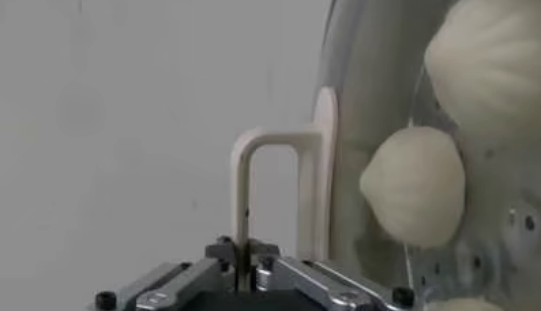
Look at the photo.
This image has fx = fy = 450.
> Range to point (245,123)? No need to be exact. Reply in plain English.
Point (245,123) is at a depth of 52 centimeters.
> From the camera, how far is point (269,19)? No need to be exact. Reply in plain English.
Measured from the camera, point (269,19) is 50 centimeters away.
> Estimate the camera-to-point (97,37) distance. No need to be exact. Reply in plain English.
In camera coordinates, point (97,37) has a depth of 48 centimeters.
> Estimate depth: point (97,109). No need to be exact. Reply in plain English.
Relative to the camera, point (97,109) sits at a depth of 49 centimeters.
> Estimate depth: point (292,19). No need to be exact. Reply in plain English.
Point (292,19) is at a depth of 50 centimeters.
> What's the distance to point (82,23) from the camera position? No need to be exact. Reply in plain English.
The distance from the camera to point (82,23) is 48 centimeters.
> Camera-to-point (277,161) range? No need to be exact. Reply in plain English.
From the lens, point (277,161) is about 53 centimeters away.
